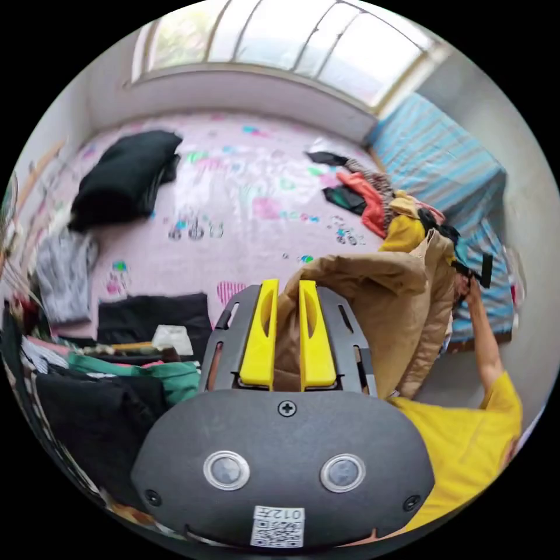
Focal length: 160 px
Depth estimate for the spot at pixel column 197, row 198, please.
22.7 in
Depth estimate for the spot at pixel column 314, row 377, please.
2.5 in
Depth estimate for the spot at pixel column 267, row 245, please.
23.4 in
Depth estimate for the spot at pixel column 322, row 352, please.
2.8 in
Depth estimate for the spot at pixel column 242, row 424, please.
1.6 in
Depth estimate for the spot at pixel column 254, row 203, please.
25.5 in
